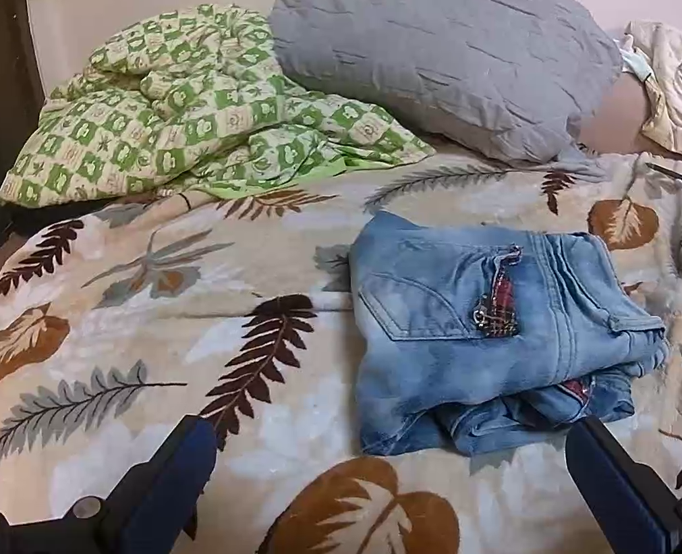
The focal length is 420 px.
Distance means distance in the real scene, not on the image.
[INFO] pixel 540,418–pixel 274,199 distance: 40.5 centimetres.
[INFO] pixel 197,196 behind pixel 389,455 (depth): 27.6 centimetres.
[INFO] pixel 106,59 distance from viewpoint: 56.7 centimetres.
